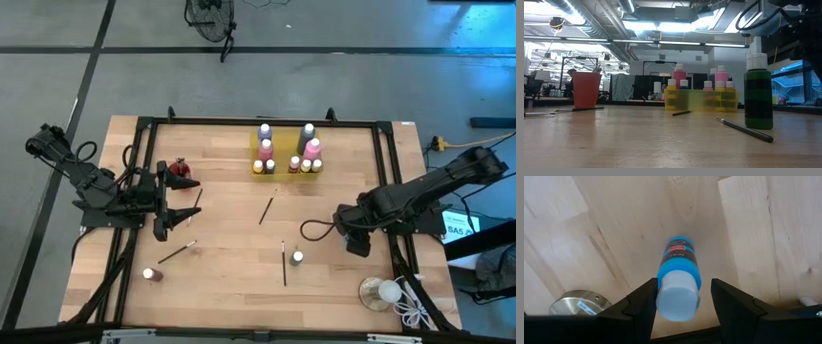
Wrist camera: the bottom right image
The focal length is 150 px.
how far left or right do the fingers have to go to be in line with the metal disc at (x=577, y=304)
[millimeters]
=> Approximately 142 millimeters left.
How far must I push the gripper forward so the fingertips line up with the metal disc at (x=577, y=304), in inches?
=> Something like 3.0 inches.
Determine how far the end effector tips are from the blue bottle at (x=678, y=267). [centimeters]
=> It's 1.4 centimeters.
